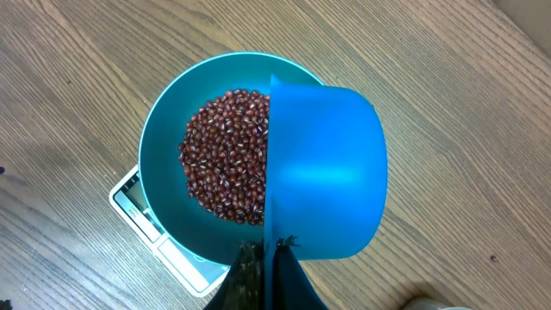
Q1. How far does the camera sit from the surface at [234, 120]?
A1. approx. 259 millimeters

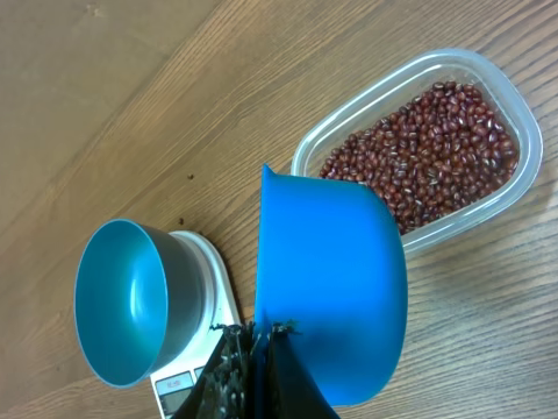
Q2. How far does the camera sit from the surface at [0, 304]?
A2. approx. 790 millimeters

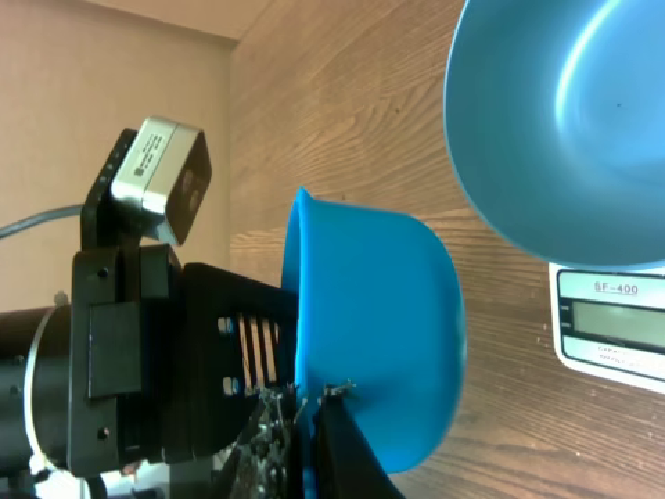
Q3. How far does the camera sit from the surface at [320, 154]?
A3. approx. 573 millimeters

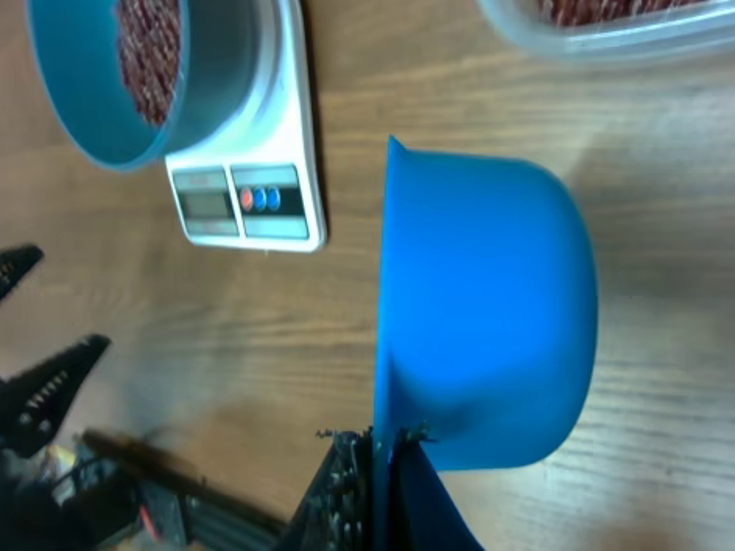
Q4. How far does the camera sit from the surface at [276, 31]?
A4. approx. 311 millimeters

